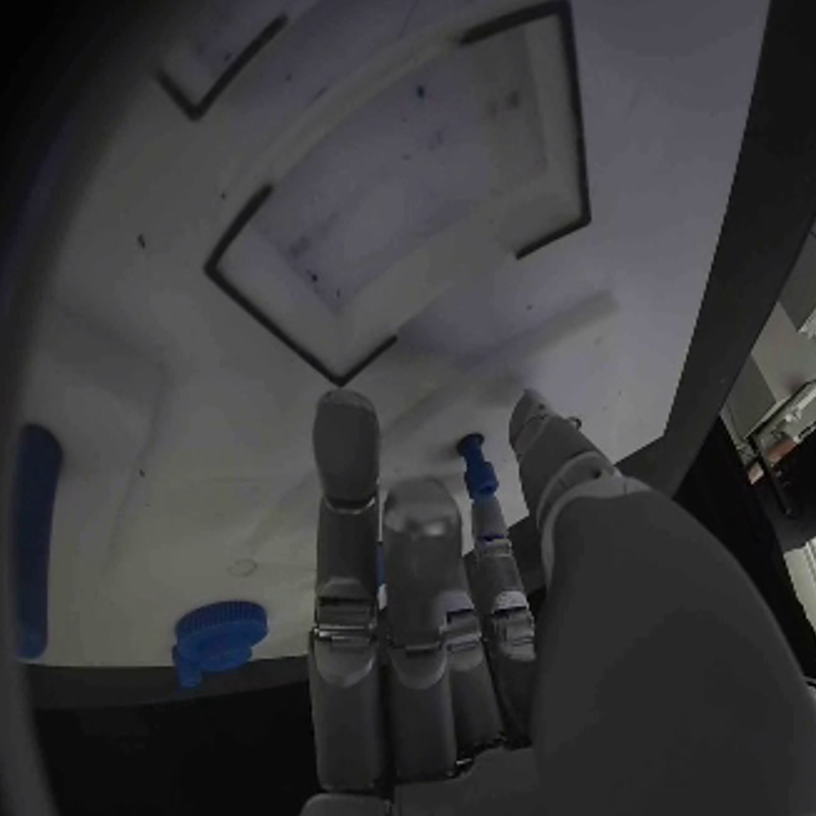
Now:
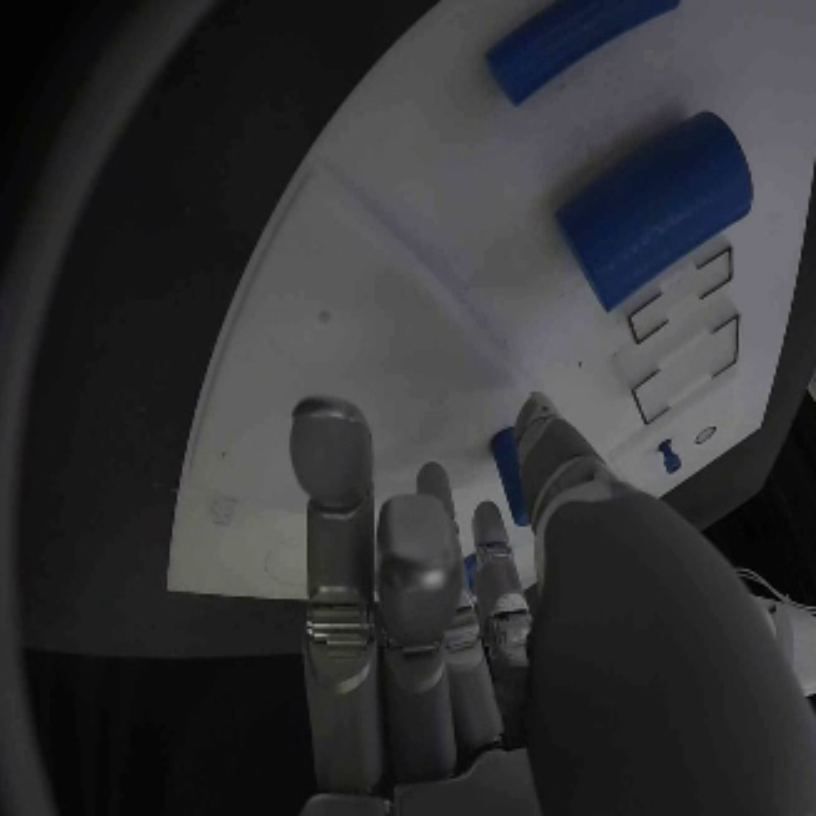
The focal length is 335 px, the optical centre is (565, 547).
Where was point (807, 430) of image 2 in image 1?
[715, 456]
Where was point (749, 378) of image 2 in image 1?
[644, 337]
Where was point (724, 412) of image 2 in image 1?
[598, 399]
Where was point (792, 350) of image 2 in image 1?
[721, 310]
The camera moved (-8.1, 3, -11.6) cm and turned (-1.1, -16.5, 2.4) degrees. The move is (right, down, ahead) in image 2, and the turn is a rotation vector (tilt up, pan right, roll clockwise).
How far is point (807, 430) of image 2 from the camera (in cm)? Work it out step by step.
In image 1: (715, 456)
Lens distortion: too large to triangulate
Depth by eye ≈ 129.3 cm
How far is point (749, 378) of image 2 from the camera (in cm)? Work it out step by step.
In image 1: (644, 337)
Lens distortion: too large to triangulate
Depth by eye ≈ 24.0 cm
